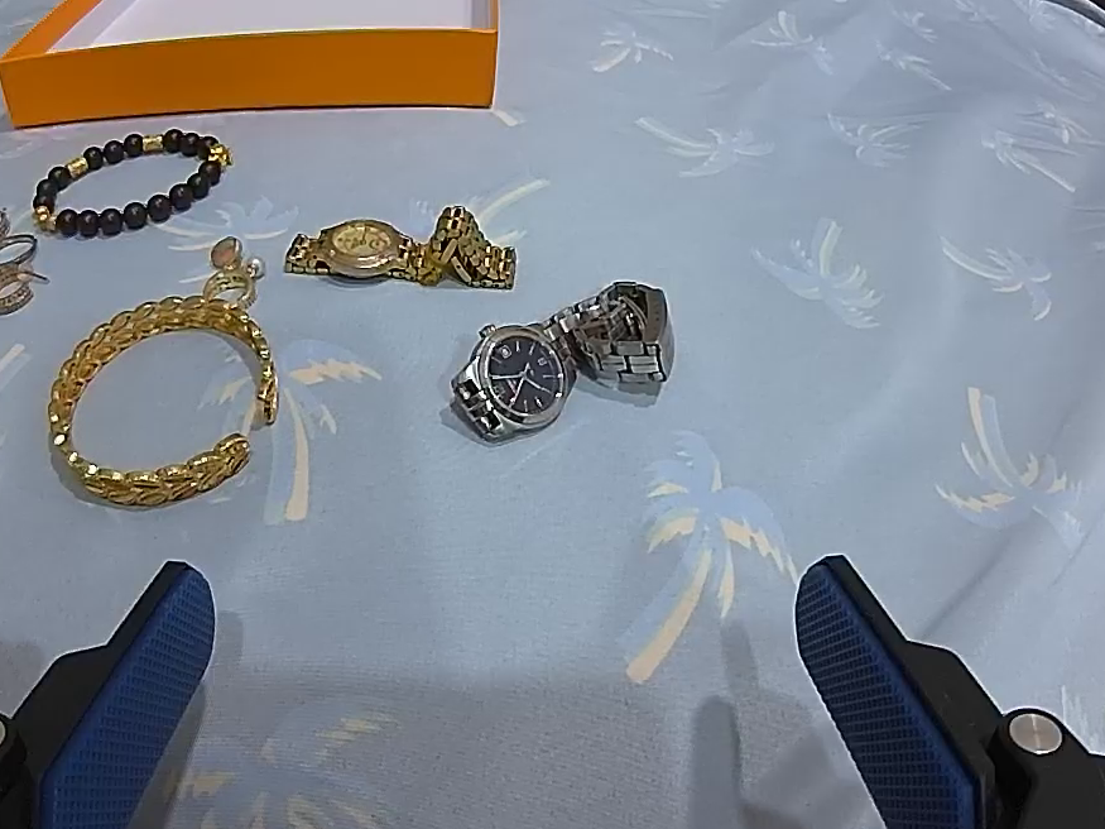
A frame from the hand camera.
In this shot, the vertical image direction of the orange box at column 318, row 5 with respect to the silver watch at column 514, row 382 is up.
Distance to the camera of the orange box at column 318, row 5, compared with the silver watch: farther.
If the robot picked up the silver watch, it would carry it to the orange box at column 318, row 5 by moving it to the left in the frame.
